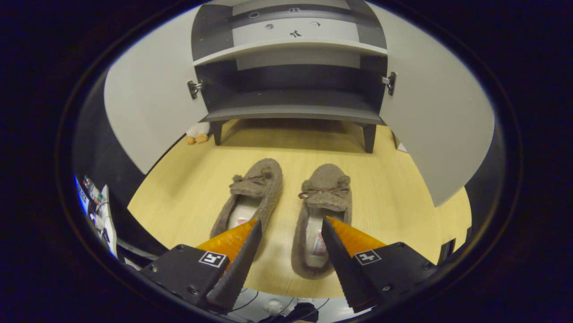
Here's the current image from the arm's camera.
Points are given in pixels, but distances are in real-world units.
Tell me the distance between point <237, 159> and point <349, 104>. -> About 34.2 centimetres.
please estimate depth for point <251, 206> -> About 22.4 centimetres.
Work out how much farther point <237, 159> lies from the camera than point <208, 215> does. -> About 12.0 centimetres.
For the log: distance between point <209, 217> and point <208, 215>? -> About 0.6 centimetres.
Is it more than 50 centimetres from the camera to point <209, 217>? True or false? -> False.
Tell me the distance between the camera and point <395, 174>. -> About 28.9 centimetres.
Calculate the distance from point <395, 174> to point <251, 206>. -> About 35.2 centimetres.
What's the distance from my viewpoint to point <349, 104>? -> About 31.4 centimetres.
